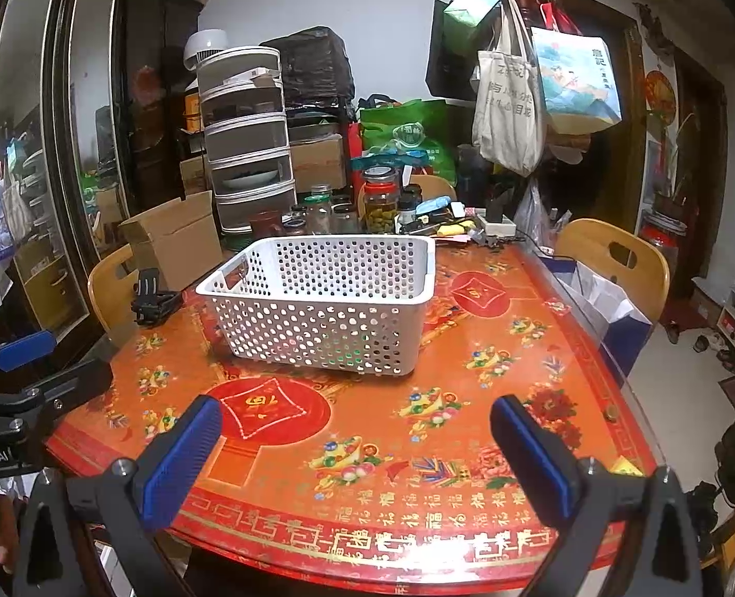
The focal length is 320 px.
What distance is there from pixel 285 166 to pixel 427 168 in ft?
2.089

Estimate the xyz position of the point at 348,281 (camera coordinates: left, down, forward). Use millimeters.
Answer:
(33, -29, 553)

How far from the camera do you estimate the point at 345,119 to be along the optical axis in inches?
45.41

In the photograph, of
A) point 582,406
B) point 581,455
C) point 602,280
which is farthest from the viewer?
point 602,280

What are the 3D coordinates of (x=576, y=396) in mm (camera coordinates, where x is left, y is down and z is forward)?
(-274, 125, 336)

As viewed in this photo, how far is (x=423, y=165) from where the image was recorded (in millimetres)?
1205

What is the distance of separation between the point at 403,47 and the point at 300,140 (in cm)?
78.0

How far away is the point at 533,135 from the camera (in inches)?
30.73

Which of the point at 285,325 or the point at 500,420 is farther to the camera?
the point at 285,325

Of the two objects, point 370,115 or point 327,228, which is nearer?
point 327,228

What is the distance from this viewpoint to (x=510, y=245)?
78.4 centimetres

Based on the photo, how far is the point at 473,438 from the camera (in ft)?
1.023

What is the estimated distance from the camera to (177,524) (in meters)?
0.219

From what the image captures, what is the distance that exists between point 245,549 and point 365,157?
4.255ft

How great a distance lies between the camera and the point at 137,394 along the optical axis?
37.8 cm

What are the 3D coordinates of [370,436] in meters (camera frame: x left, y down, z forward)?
(-0.004, 0.152, 0.329)

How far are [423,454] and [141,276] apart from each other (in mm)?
627

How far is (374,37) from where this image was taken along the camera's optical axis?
1198 millimetres

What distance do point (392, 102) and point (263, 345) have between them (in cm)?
140.9

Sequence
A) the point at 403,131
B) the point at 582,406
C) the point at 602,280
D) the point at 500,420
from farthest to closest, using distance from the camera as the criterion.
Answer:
the point at 403,131, the point at 602,280, the point at 582,406, the point at 500,420

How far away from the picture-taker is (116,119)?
73.5 centimetres

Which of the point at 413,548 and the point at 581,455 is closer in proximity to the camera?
the point at 413,548

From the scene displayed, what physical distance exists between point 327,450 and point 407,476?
0.091 m
